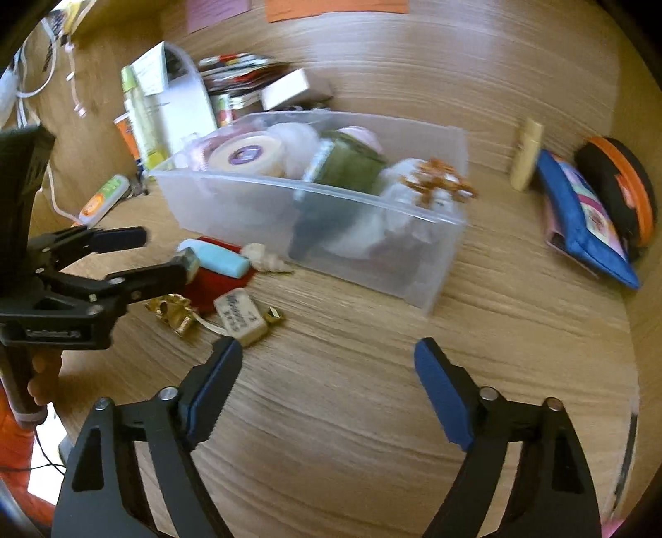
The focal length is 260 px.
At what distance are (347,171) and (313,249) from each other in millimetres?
58

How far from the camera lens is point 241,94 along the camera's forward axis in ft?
0.860

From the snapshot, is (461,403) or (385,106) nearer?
(461,403)

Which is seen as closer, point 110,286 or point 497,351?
point 110,286

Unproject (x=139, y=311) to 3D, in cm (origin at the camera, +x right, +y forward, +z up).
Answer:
(-15.9, 17.2, -3.0)

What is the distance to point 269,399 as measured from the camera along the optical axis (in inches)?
5.10

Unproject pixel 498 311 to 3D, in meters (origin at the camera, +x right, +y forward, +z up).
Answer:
(0.124, 0.153, -0.026)

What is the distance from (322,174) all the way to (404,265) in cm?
7.0

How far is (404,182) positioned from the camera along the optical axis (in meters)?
0.109

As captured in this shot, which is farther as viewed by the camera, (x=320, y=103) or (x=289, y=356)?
(x=320, y=103)

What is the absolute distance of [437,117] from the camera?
0.911 feet

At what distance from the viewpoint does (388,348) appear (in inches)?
5.74

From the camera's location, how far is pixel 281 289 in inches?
7.10

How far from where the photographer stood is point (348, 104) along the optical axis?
314 mm

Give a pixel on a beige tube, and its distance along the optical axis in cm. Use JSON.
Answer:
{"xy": [526, 152], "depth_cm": 21.3}

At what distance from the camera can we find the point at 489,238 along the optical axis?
0.201 m

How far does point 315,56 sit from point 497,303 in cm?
38.2

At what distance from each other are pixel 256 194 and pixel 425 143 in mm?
174

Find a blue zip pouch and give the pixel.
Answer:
(586,223)

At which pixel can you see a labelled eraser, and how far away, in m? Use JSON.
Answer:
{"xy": [240, 318], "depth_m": 0.151}
